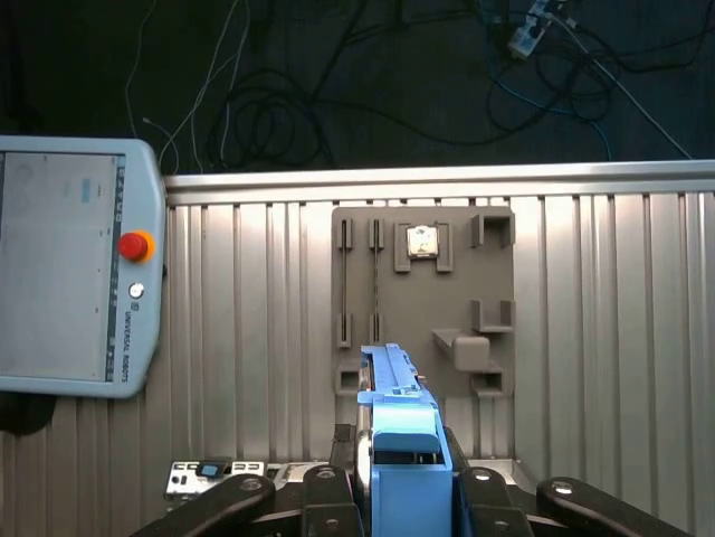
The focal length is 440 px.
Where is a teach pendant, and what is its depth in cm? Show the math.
Location: (67, 270)
Opposite edges: (83, 138), (83, 395)
Apparent size = 395 - 138 = 257 px
Real size ≈ 29.6 cm
Depth = focal length · real size / apparent size = 440 · 29.6 / 257 = 50.7 cm
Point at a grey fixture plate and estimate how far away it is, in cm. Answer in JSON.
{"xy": [425, 302], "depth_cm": 50.7}
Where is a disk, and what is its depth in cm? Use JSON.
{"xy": [403, 432], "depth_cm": 11.4}
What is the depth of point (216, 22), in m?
1.39
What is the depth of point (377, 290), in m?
0.51
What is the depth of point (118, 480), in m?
0.53
